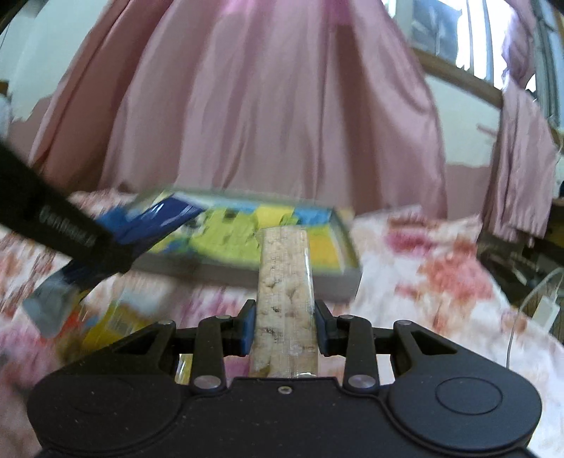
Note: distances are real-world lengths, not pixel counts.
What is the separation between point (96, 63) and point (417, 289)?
0.808m

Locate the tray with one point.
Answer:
(317, 282)

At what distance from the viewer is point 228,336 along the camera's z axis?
92 millimetres

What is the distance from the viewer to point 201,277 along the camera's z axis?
10.84 inches

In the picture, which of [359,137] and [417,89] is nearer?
[417,89]

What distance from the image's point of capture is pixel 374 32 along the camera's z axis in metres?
0.394

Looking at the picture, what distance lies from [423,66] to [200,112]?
25.30 inches

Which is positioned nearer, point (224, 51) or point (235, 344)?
point (235, 344)

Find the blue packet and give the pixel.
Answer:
(155, 222)

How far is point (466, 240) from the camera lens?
1.362 ft

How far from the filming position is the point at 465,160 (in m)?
0.607

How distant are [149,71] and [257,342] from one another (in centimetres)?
67.0

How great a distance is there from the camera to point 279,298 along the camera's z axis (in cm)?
13.1

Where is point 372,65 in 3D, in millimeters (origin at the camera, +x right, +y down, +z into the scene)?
(174, -353, 419)

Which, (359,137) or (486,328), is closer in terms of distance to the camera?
(486,328)

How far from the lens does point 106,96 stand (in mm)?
493

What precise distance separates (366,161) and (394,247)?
0.897 ft

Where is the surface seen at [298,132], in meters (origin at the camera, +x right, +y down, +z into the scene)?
(0.031, -0.263, 0.595)

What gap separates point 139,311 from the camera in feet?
0.842
